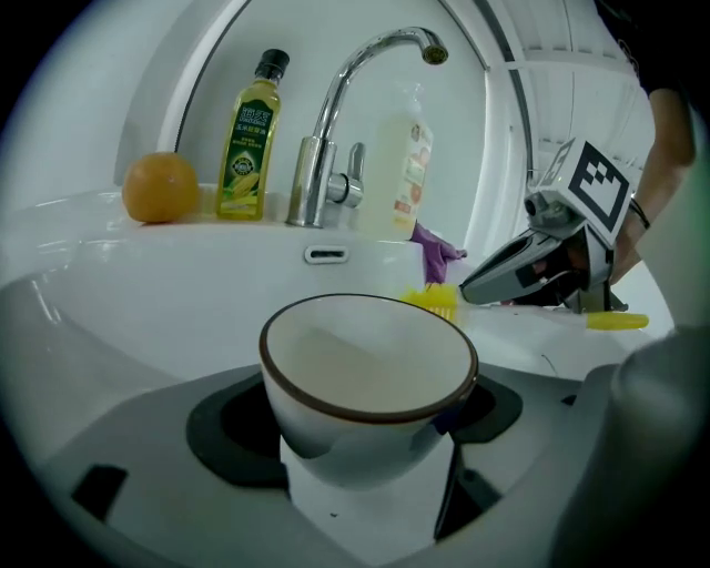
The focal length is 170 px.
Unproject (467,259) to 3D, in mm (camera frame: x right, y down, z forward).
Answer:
(267, -55, 356)

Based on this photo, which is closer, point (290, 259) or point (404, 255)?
point (290, 259)

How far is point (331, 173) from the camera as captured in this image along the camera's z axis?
19.0 centimetres

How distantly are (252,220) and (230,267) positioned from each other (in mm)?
66

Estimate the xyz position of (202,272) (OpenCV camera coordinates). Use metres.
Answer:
(-0.121, -0.008, 0.105)

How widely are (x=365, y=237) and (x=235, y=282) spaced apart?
0.507 feet

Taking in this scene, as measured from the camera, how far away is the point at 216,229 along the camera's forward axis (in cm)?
10.7

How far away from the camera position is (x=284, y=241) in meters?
0.146

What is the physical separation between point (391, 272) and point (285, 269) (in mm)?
158

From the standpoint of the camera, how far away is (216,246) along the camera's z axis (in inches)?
4.32

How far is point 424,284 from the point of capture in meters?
0.331

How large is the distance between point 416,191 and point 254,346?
1.052 ft

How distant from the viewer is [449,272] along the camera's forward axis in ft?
1.119

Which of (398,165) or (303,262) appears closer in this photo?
(303,262)

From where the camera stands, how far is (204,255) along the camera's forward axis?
4.11 inches

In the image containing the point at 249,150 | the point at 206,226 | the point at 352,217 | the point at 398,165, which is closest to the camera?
the point at 206,226

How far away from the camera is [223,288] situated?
11.9 centimetres
